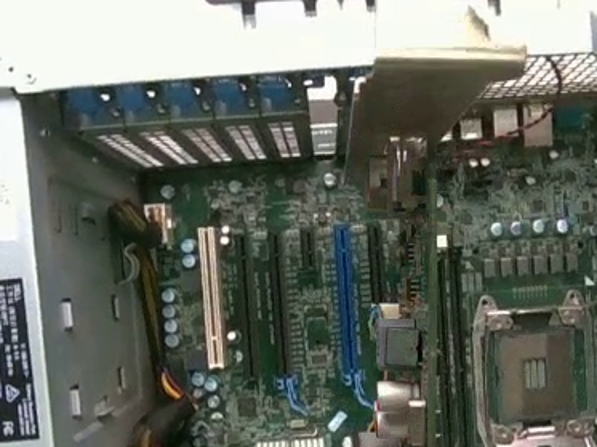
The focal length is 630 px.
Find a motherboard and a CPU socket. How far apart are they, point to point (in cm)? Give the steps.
Motherboard: at (298, 292), depth ≈ 39.3 cm
CPU socket: at (533, 375), depth ≈ 39.7 cm
Difference across the image ≈ 15.7 cm
Depth difference = 39.7 - 39.3 = 0.4 cm
Straight-line distance = √(difference across the image² + depth difference²) = √(15.7² + 0.4²) = 15.7 cm
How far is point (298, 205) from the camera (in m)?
0.391
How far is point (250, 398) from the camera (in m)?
0.394
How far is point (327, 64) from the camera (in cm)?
24.0
